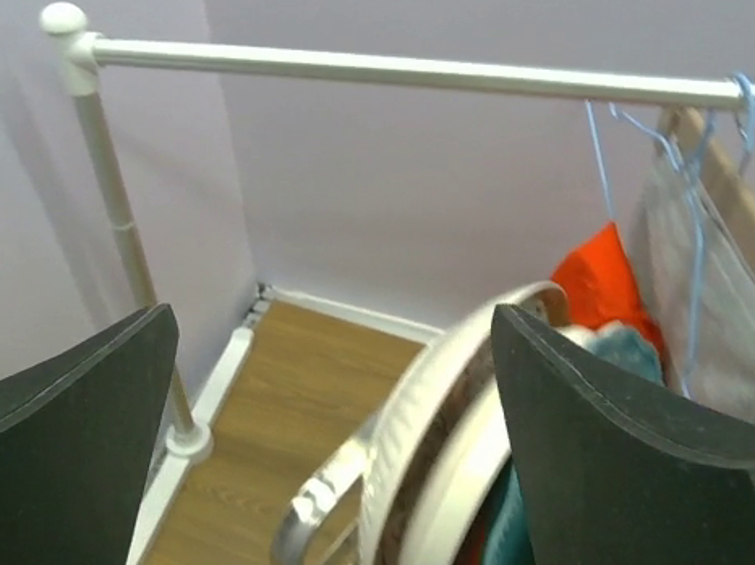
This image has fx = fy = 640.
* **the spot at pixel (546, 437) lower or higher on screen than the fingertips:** lower
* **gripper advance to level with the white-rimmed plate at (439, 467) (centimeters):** 2
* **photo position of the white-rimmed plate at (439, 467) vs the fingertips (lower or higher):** lower
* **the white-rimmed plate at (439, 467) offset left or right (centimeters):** right 4
